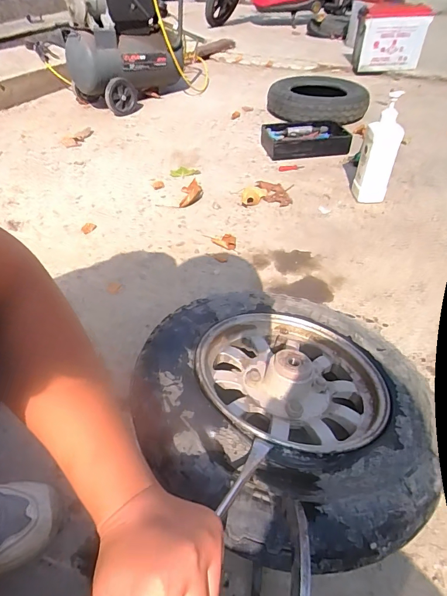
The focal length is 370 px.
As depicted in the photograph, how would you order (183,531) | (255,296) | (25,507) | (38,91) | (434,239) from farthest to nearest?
(38,91) → (434,239) → (255,296) → (25,507) → (183,531)

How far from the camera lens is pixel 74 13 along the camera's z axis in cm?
145.0

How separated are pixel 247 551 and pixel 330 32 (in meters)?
2.69

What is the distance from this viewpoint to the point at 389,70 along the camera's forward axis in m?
1.79

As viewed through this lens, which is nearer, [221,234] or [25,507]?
[25,507]

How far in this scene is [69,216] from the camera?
1100 mm

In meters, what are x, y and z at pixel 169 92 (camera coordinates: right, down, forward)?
(-0.267, -1.013, 1.829)

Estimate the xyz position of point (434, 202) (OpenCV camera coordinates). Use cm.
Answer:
(58.6, -26.4, 103.2)

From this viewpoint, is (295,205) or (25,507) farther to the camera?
(295,205)

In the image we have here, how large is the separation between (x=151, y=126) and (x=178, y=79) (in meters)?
0.41

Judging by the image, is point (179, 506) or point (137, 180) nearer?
point (179, 506)

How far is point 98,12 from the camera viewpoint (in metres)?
1.48

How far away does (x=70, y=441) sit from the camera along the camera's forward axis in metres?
0.28

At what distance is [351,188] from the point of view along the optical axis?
1.12 metres

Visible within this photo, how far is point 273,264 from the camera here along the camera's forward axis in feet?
2.97

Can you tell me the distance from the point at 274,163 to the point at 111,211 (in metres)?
0.57

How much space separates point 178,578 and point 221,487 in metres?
0.15

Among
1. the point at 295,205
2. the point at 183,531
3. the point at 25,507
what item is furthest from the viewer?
the point at 295,205

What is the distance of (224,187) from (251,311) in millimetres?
667

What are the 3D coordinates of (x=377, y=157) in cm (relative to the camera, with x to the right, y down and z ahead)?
(40.1, -36.6, 97.0)

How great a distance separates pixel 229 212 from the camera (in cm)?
106.6

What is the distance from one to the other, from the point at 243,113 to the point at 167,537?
168.7cm

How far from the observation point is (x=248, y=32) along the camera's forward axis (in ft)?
7.93
